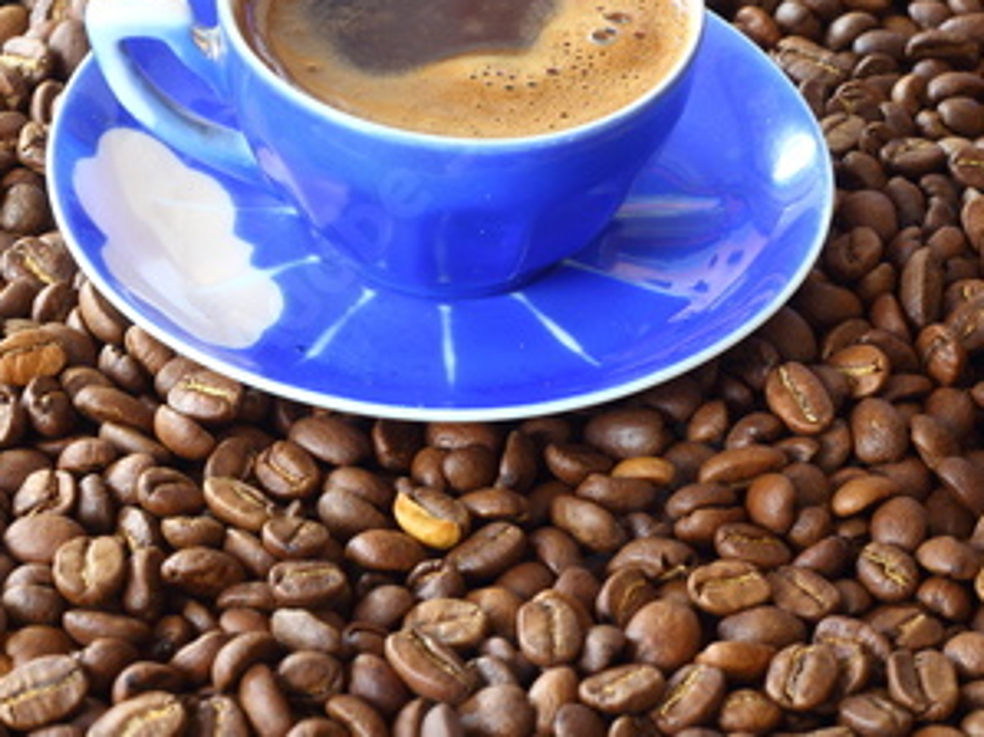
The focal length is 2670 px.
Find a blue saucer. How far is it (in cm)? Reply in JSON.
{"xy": [462, 347], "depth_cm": 37.1}
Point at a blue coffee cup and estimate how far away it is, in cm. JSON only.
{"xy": [376, 162], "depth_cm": 35.2}
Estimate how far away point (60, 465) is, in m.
0.366
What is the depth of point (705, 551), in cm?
36.3
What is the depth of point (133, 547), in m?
0.356
